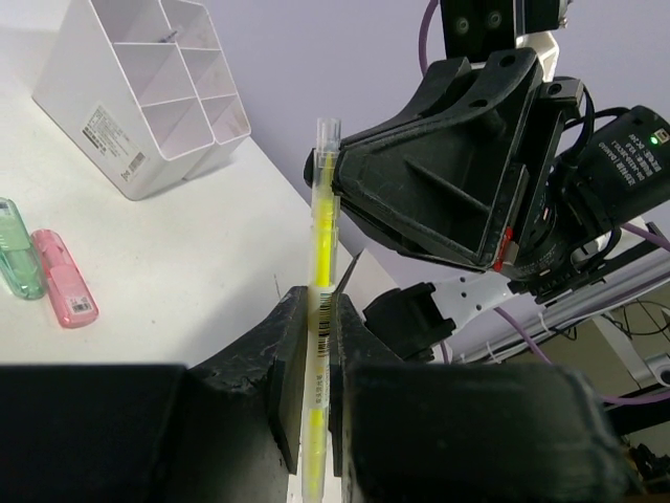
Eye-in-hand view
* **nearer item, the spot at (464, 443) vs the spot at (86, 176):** the spot at (464, 443)
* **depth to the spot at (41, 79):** 15.1 inches
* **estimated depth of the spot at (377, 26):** 24.3 inches
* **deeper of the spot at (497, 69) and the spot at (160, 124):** the spot at (160, 124)
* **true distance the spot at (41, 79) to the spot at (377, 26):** 17.7 inches
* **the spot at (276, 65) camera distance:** 26.6 inches
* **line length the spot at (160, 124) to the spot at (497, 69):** 14.3 inches
